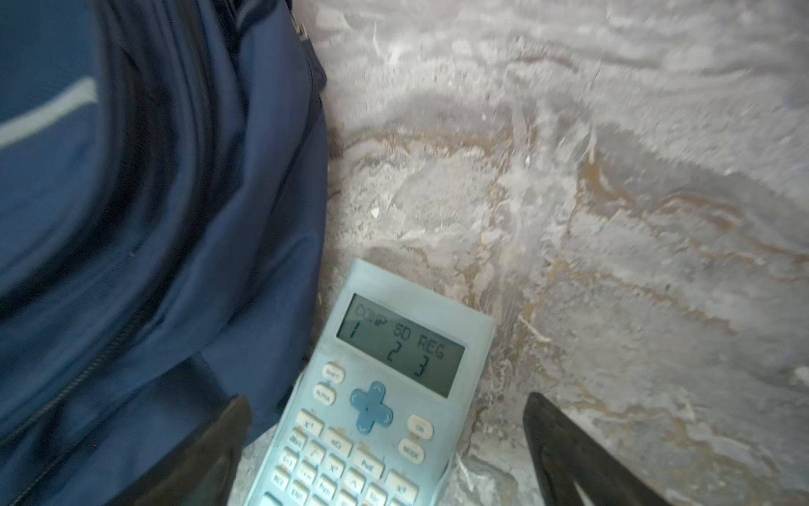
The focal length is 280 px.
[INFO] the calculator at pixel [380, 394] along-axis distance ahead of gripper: 29 millimeters
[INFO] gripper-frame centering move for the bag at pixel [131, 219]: left 84 millimeters; up 52 millimeters
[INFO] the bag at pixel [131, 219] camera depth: 96 millimeters
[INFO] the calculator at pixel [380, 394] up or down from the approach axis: down
